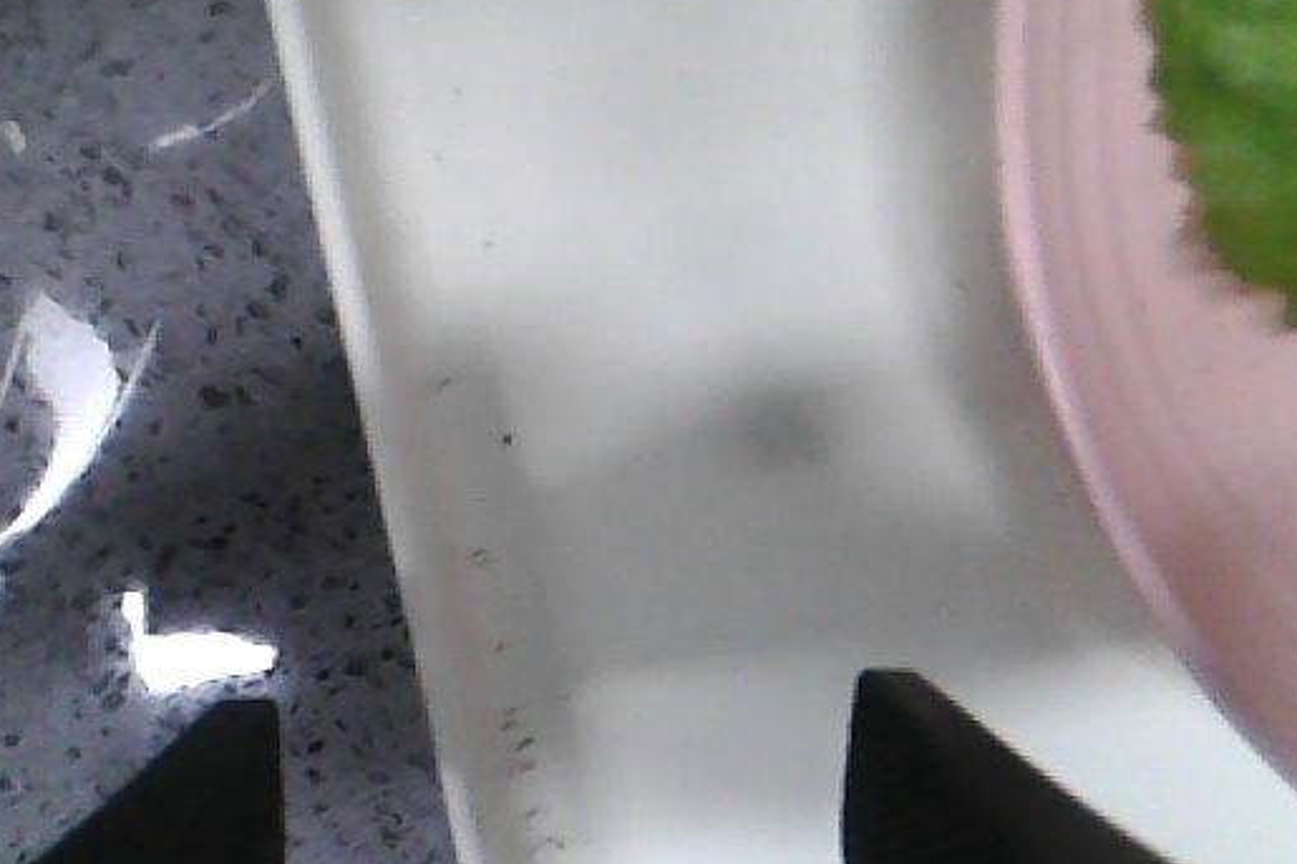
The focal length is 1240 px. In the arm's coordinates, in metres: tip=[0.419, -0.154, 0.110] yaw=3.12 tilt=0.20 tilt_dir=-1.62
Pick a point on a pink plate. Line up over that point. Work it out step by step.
Pink plate: pixel (1232, 454)
Where the gripper would land: (554, 665)
Error right in the image ≈ 0.081 m
Error up in the image ≈ 0.026 m
Image right, in the arm's axes = (cos(yaw), sin(yaw)) = (cos(3.12), sin(3.12)) = (-1.000, 0.022)
Image up, in the arm's axes = (-sin(yaw), cos(yaw)) = (-0.022, -1.000)
Move = error right · image right + error up · image up = 0.081 · (-1.000, 0.022) + 0.026 · (-0.022, -1.000) = (-0.082, -0.024) m
New position = tip + move = (0.419, -0.154) + (-0.082, -0.024) = (0.337, -0.178) m
Distance to move = √((-0.082)² + (-0.024)²) = 0.085 m
Lined up before moving (within 0.02 m)? 0.085 ≥ 0.02, so no
